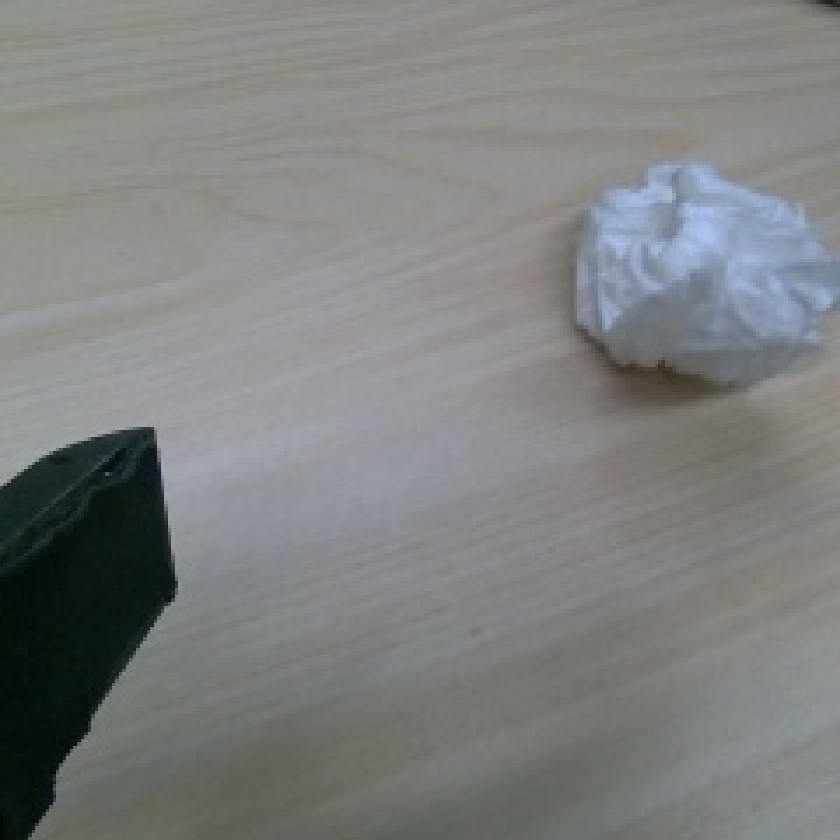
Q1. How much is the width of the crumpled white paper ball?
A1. 2.0 in

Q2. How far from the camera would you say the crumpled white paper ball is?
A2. 5.4 in

